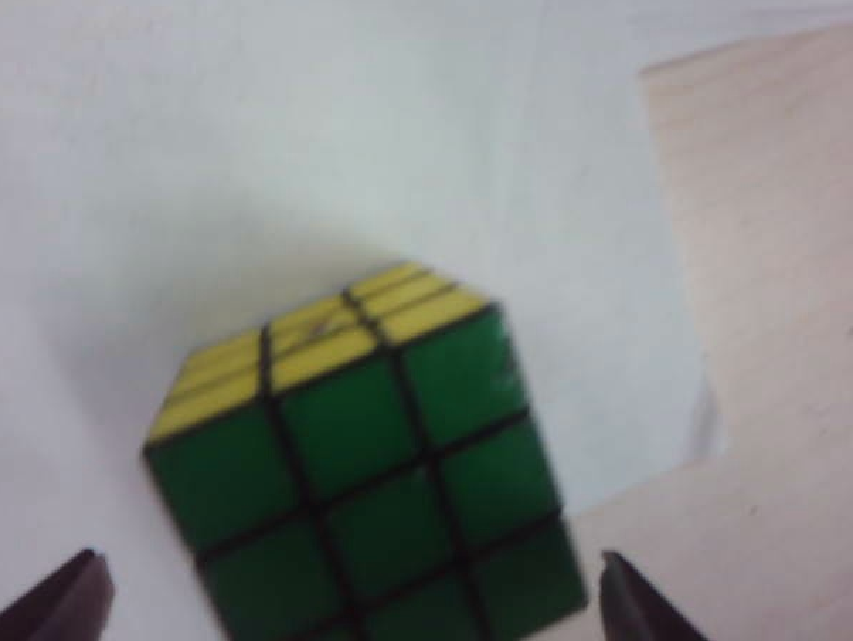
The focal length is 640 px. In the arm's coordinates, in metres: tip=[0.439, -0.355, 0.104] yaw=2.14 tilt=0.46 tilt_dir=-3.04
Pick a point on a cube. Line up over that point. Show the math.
Cube: at (347, 457)
Going straight down, the gripper lands at: (346, 550)
Gap right in the image ≈ 0.000 m
Gap up in the image ≈ 0.015 m
Image right, in the arm's axes = (cos(yaw), sin(yaw)) = (cos(2.14), sin(2.14)) = (-0.539, 0.842)
Image up, in the arm's axes = (-sin(yaw), cos(yaw)) = (-0.842, -0.539)
Move = gap right × image right + gap up × image up = 0.000 × (-0.539, 0.842) + 0.015 × (-0.842, -0.539) = (-0.013, -0.008) m
Goal = tip + move = (0.439, -0.355) + (-0.013, -0.008) = (0.426, -0.363) m
Distance to move = √((-0.013)² + (-0.008)²) = 0.015 m
Lined up before moving (within 0.02 m)? 0.015 < 0.02, so yes
